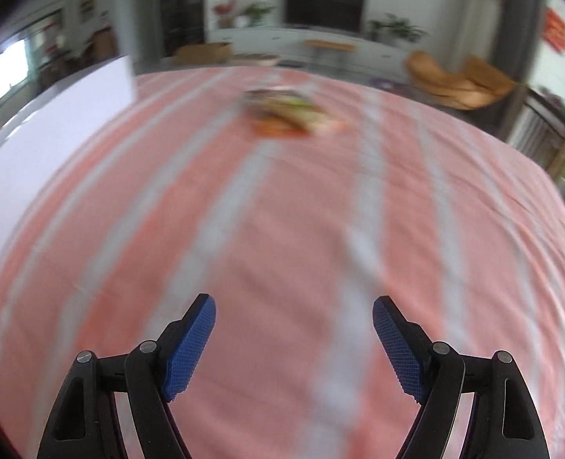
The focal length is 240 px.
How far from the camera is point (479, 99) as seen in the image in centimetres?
108.3

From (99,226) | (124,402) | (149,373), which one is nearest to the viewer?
(149,373)

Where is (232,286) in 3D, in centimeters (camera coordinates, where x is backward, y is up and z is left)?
(-16.3, -4.0, 3.5)

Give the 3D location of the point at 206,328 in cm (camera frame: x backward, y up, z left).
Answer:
(-9.6, -4.3, 3.4)

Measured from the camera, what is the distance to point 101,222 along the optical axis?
193 millimetres

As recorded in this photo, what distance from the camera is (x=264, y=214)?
0.204 metres

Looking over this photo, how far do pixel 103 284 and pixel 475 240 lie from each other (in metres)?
0.355

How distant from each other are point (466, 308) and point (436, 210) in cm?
10.9

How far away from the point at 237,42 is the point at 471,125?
9.089 ft

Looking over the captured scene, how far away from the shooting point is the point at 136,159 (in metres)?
0.252

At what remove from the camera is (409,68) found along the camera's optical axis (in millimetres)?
1315

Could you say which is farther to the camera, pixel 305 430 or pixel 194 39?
pixel 194 39

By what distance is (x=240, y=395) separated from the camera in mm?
119

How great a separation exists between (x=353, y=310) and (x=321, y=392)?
0.061 metres

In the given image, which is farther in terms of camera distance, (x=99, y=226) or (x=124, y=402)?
(x=99, y=226)

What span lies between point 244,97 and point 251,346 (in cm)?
36.5

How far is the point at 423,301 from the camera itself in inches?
6.30

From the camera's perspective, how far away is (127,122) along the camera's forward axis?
1.046 feet

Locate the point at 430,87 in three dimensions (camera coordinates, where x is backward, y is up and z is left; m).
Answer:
(-1.206, 0.974, -0.990)

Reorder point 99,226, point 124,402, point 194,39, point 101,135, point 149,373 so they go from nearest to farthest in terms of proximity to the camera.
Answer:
1. point 149,373
2. point 124,402
3. point 99,226
4. point 101,135
5. point 194,39

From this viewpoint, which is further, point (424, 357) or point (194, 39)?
point (194, 39)

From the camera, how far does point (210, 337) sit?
14.0cm

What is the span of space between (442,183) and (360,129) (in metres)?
0.132
